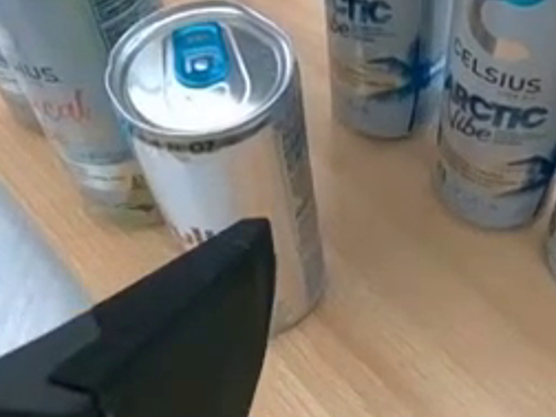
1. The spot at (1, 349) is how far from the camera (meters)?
Approx. 0.362 m.
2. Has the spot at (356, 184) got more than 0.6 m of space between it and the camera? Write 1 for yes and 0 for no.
0
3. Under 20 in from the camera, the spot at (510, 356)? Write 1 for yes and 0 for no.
1
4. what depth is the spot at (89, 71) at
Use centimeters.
Approx. 25.2 cm.
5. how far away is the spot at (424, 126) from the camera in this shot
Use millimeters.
Approx. 350 mm.
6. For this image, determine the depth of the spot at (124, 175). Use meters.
Approx. 0.301 m.
